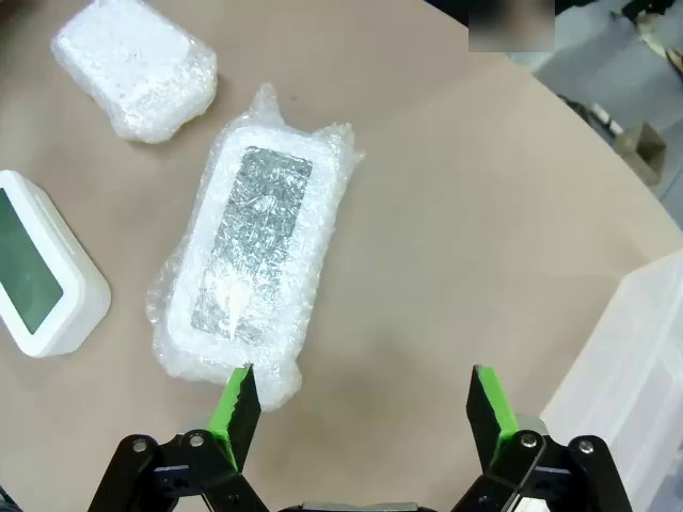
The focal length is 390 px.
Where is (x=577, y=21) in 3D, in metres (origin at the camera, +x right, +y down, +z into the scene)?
(1.134, -1.165, 1.337)

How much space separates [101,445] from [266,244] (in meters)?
0.19

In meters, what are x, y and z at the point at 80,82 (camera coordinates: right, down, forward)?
(-0.209, -0.145, 0.234)

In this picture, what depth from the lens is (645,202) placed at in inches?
11.79

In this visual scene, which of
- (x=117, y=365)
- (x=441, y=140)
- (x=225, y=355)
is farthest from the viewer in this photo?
(x=441, y=140)

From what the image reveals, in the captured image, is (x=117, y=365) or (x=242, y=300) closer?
(x=242, y=300)

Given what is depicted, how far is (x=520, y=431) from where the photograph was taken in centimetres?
9.1

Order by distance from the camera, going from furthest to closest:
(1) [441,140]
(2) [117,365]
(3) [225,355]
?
(1) [441,140] > (2) [117,365] > (3) [225,355]

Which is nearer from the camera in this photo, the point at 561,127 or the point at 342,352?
the point at 342,352

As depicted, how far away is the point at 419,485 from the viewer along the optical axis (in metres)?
0.24

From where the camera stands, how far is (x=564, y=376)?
261mm

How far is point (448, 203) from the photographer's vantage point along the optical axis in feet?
0.90

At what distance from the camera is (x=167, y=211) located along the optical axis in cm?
25.2

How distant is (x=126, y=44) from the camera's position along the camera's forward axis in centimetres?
21.7

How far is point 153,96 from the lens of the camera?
0.709 feet

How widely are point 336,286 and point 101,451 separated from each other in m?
0.21

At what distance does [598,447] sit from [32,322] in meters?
0.28

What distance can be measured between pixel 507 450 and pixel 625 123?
177.6 cm

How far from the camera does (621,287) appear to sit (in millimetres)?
271

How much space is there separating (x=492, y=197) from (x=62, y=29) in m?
0.39

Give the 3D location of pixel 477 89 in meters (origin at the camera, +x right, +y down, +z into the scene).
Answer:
(0.118, -0.152, 0.296)

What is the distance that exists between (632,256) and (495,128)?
176 millimetres

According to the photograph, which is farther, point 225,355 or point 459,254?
point 459,254
